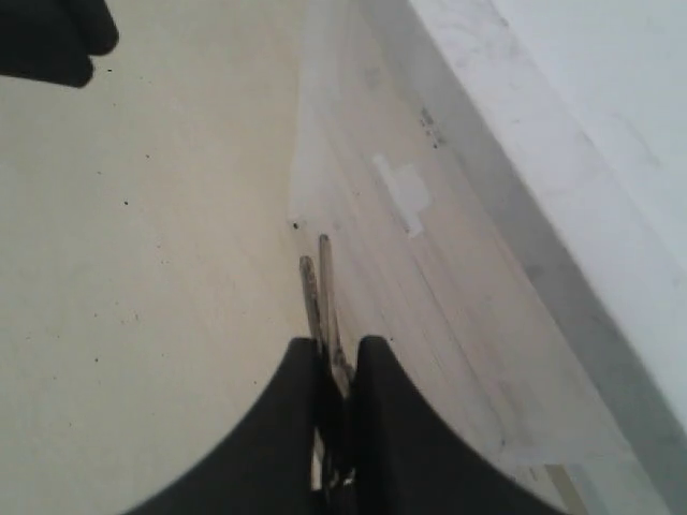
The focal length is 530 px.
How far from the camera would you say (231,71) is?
0.41 meters

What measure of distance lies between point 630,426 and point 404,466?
2.32 inches

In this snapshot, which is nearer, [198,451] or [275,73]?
[198,451]

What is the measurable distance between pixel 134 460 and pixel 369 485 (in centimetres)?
24.3

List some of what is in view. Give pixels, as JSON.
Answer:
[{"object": "keys", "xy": [326, 288]}]

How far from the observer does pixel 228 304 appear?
0.33 meters

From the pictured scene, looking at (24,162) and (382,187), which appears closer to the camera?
(382,187)

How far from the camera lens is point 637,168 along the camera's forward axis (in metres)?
0.12

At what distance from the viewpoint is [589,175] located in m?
0.11

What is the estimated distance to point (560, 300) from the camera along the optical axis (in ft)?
0.36

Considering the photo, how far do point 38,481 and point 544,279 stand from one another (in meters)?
0.29

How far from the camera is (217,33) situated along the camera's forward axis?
418mm

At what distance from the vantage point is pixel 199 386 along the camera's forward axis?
0.31 m

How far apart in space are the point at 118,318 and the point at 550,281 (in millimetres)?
278

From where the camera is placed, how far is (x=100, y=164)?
362mm

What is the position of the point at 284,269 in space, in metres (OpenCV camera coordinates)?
(-0.037, 0.023, 0.344)

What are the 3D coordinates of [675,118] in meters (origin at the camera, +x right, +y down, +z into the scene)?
(0.076, -0.027, 0.122)

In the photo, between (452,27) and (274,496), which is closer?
(274,496)
